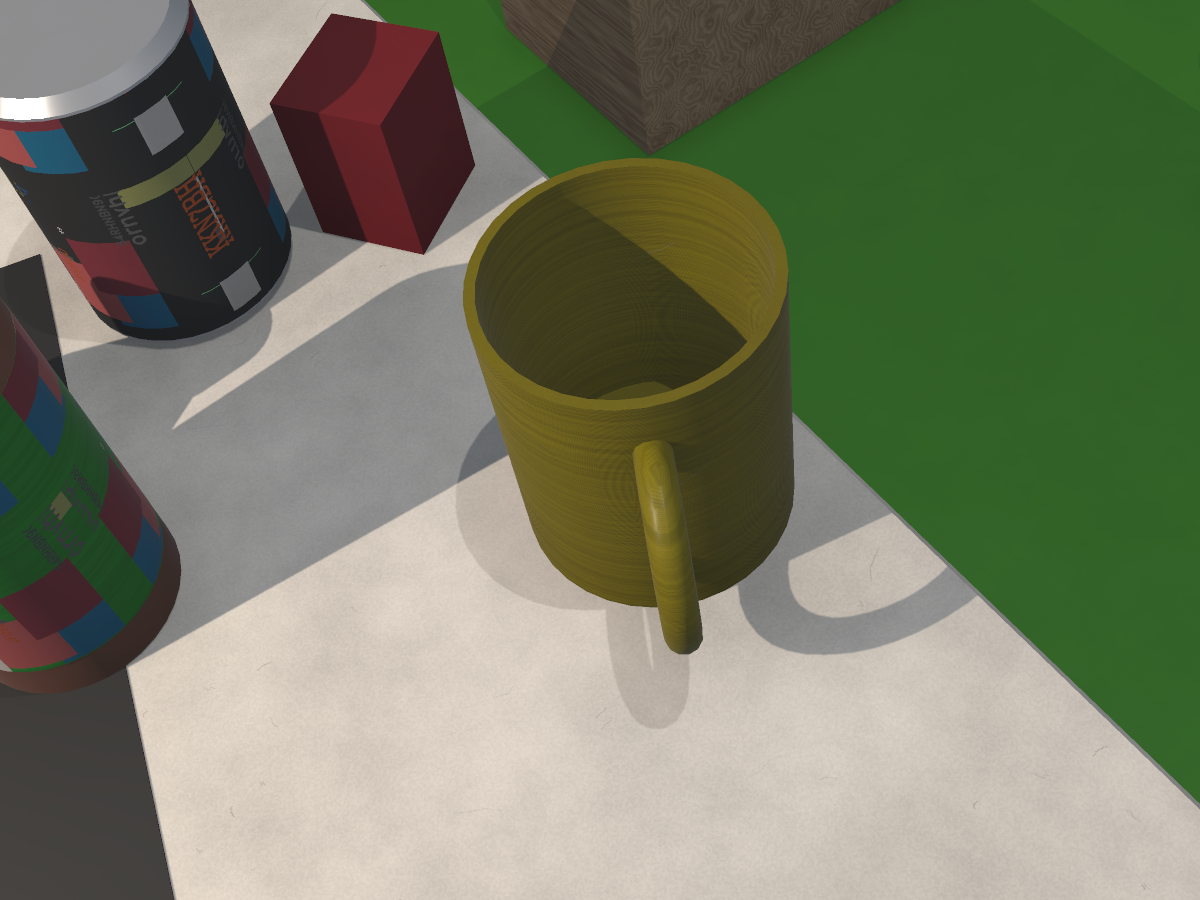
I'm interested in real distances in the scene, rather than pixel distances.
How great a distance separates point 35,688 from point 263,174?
180 mm

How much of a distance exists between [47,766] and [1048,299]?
120.7 centimetres

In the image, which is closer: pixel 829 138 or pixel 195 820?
pixel 195 820

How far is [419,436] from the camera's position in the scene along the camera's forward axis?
464 millimetres

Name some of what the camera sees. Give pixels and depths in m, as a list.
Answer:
- block (375, 131): 0.460 m

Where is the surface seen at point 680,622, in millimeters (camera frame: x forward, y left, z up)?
(350, -19, -41)

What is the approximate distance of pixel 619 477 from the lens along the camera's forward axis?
0.363 metres

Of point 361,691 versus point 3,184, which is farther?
point 3,184

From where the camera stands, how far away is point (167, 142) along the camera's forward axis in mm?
433

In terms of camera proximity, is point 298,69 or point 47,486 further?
point 298,69

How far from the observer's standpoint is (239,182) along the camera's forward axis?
467 millimetres

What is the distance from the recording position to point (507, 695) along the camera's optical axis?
410mm

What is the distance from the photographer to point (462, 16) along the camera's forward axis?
1.783 meters

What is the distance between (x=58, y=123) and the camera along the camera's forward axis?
0.411 metres

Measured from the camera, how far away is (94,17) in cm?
42.5

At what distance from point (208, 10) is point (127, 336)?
0.172 m

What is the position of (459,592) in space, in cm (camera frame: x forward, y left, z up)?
(43.1, 4.1, -4.2)

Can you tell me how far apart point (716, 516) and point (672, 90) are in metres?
1.241
